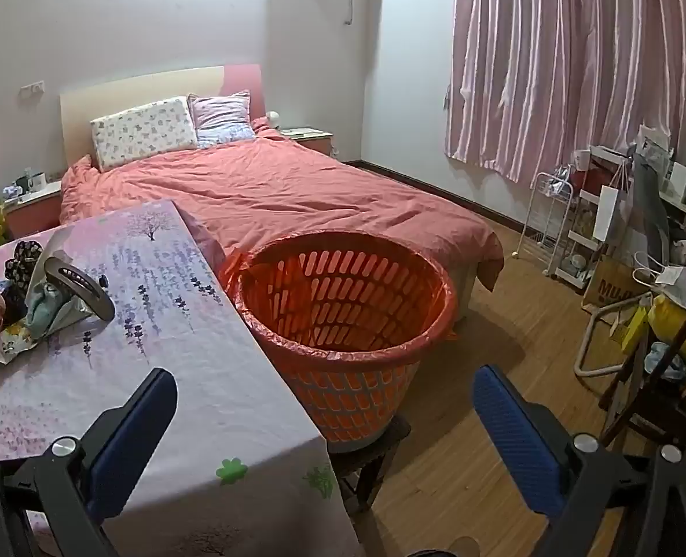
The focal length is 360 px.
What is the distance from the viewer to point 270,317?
1.715 feet

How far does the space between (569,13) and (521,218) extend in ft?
5.108

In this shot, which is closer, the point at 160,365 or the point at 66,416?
the point at 66,416

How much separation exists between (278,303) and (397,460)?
0.700m

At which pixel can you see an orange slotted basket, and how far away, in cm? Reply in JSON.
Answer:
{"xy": [345, 320], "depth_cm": 62.7}

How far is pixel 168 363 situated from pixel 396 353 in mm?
218

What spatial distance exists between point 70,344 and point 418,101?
10.057 feet

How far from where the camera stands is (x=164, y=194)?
143.7cm

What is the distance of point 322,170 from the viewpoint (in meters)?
1.731

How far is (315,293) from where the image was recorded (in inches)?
23.31

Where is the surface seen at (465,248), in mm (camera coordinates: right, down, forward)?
(430, -104, 1205)

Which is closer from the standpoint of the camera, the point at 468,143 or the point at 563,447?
the point at 563,447

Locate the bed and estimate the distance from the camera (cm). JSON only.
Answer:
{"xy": [270, 187], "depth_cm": 150.8}

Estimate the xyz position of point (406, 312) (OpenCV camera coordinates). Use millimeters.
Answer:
(99, 53, 552)

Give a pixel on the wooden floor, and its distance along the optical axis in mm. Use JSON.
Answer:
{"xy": [501, 297], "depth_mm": 1689}

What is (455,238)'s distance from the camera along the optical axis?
118.8cm

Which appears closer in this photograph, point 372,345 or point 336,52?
point 372,345

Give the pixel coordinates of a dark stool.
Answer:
(374,465)

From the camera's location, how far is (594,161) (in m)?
1.544

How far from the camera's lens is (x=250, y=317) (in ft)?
1.228

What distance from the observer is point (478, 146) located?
243.1 cm

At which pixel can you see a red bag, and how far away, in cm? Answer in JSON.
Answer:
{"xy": [235, 268], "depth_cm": 44.7}
